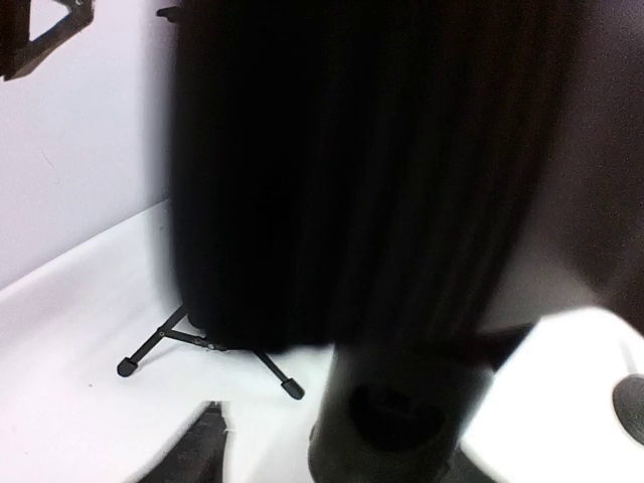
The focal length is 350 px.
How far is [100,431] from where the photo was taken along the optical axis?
232 mm

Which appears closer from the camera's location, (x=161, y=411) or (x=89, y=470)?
(x=89, y=470)

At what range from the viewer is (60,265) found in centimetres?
43.7

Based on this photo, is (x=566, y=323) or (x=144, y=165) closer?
(x=566, y=323)

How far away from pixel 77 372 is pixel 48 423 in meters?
0.067

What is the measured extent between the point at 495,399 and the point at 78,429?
401mm

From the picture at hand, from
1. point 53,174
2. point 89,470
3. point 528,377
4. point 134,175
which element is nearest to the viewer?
point 89,470

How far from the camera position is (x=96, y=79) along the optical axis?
44.9cm

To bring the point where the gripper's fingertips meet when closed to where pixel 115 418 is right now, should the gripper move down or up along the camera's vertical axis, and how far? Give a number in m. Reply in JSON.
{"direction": "down", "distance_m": 0.106}

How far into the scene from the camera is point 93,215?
52.2 centimetres

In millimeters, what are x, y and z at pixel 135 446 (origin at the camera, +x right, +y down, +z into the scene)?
(-151, 171, 229)

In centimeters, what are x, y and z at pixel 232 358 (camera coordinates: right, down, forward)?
(-8.4, 11.9, 33.4)

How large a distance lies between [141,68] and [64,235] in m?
0.328

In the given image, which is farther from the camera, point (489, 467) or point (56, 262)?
point (56, 262)

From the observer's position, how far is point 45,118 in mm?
388

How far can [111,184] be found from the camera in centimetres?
54.3

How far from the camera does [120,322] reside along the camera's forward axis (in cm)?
35.6

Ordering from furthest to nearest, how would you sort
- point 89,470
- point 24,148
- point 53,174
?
point 53,174 > point 24,148 > point 89,470

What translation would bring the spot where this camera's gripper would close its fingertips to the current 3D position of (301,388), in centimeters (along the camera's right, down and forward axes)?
(-1.2, 8.3, 20.7)

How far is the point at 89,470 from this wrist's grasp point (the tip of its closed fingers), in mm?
249

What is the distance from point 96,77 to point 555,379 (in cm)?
78.2

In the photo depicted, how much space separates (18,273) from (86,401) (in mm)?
304

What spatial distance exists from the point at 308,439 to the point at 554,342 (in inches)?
13.49

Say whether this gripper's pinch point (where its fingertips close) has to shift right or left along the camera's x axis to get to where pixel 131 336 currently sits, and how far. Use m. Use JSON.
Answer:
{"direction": "left", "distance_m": 0.205}

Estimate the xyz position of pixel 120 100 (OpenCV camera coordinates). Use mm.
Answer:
(-343, -250, 509)

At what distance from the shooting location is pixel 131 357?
0.300 meters

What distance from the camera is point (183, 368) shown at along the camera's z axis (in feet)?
1.028
